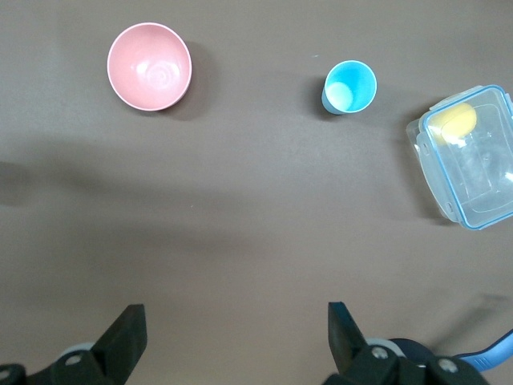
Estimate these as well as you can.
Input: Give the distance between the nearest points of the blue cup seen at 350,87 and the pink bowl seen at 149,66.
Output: about 212 mm
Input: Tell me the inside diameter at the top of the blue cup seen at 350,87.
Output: about 70 mm
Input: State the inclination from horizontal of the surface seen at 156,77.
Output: about 7°
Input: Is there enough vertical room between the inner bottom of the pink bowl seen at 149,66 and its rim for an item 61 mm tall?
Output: no
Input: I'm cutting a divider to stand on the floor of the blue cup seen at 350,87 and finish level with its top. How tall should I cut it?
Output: about 65 mm
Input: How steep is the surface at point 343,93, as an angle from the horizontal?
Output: about 2°
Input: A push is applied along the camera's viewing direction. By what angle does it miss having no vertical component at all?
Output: about 84°
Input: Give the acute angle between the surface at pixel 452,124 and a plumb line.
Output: about 80°
